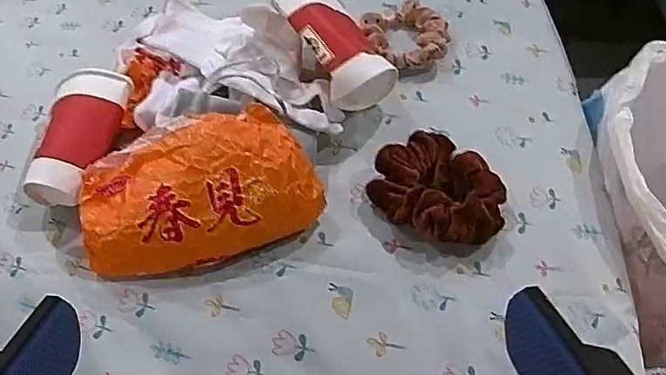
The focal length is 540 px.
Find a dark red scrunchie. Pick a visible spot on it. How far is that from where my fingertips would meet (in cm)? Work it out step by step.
Where the fingertips would meet: pixel (287, 280), depth ≈ 13.1 cm
Dark red scrunchie: pixel (434, 189), depth ≈ 32.4 cm
Forward = object depth - fingertip depth = 32.4 - 13.1 = 19.3 cm
Right of the fingertips ≈ 9.0 cm
Down from the fingertips ≈ -0.4 cm
Straight-line distance = √(forward² + right² + down²) = √(19.3² + 9.0² + (-0.4)²) = 21.3 cm
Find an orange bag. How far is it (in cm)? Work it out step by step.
Location: (200, 192)
Edges: (83, 235), (304, 153)
Size in pixels = √((304 - 83)² + (235 - 153)²) = 236 px
Actual size ≈ 14.0 cm
Depth = focal length · actual size / size in pixels = 540 · 14.0 / 236 = 32.0 cm
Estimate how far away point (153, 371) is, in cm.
28.2
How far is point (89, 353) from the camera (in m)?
0.288
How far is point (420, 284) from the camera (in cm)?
30.5
